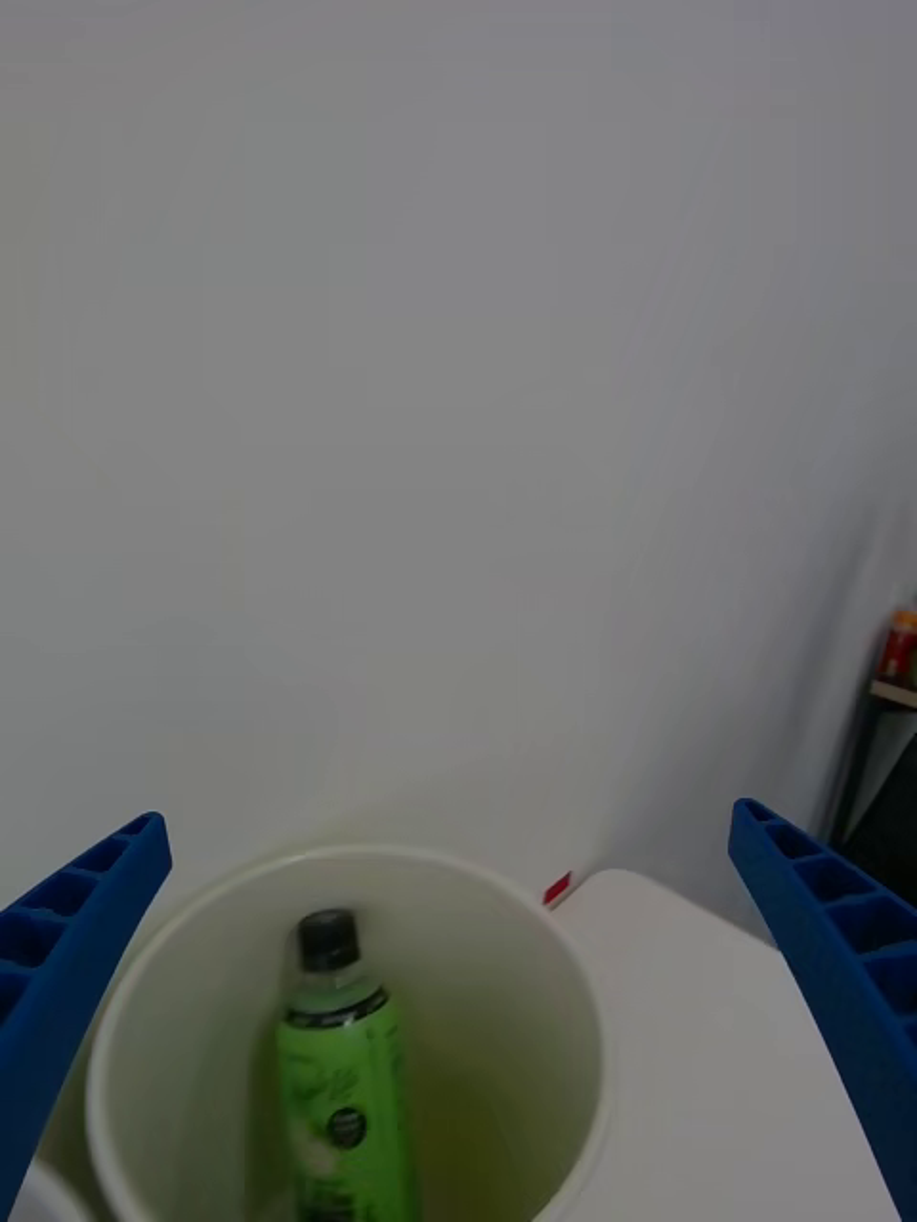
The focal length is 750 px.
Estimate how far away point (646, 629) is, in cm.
61.8
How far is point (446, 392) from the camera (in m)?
0.396
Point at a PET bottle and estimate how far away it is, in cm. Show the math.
Pixel: (341, 1093)
Edge pixels: (278, 1075), (403, 1061)
Span in the image = √((403 - 278)² + (1075 - 1061)²) = 126 px
Actual span ≈ 6.3 cm
Depth = focal length × actual span / span in the image = 750 × 6.3 / 126 = 37.5 cm
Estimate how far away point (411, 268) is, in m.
0.358
